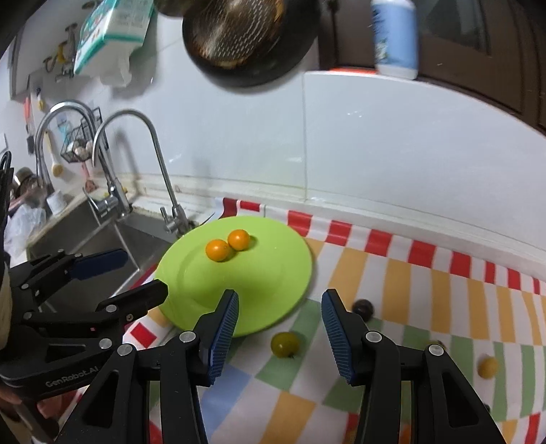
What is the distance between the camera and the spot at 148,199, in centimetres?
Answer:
54.9 centimetres.
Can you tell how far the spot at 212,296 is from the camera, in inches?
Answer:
10.5 inches.
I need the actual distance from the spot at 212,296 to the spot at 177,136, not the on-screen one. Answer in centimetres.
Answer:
34.0 centimetres.
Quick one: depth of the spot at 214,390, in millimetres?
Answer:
168 millimetres.
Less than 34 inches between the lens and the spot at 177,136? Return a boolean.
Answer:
True
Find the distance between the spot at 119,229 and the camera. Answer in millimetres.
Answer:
503 millimetres.
